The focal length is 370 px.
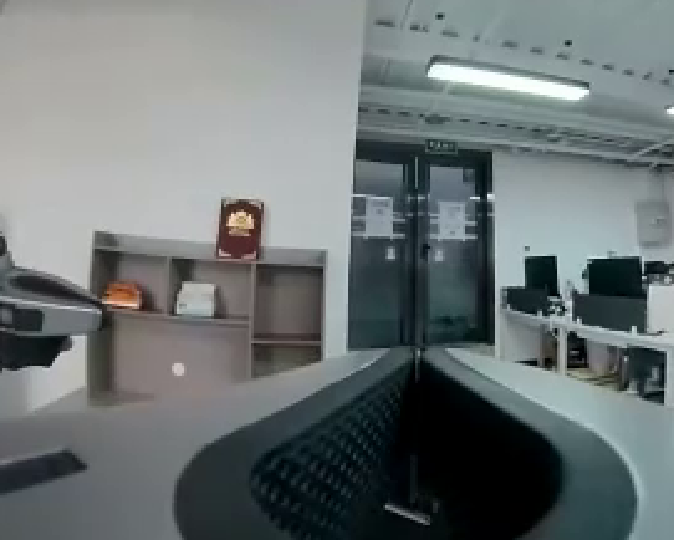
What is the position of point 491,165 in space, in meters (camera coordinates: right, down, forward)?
(1.864, -1.237, 4.206)

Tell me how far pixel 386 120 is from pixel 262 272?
9.304 ft

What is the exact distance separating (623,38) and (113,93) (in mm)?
3229

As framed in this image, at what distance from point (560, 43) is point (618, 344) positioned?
2.297 meters

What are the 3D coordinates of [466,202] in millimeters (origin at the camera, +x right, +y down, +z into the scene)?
(1514, -764, 4231)

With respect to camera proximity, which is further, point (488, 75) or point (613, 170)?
point (613, 170)

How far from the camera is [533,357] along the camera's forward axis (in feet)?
13.757

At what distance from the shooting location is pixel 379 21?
2201 mm

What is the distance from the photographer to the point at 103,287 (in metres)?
1.483

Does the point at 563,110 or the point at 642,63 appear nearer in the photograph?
the point at 642,63

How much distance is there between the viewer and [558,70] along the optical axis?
233.0 cm

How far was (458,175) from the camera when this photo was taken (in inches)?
166.27

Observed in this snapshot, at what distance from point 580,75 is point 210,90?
2753mm

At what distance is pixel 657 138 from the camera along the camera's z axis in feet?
10.304

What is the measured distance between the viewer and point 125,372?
1.533 m

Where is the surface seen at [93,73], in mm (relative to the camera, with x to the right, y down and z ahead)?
(-1160, -812, 1492)

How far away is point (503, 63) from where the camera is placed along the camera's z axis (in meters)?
2.316

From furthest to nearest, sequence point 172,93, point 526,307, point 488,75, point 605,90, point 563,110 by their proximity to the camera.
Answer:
point 526,307 → point 563,110 → point 605,90 → point 488,75 → point 172,93

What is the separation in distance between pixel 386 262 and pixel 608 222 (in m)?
3.047

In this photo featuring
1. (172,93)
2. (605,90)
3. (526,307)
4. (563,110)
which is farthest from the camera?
(526,307)

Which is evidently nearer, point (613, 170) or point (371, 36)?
point (371, 36)

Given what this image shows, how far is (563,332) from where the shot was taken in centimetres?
300.7

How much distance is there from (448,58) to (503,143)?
7.655 feet
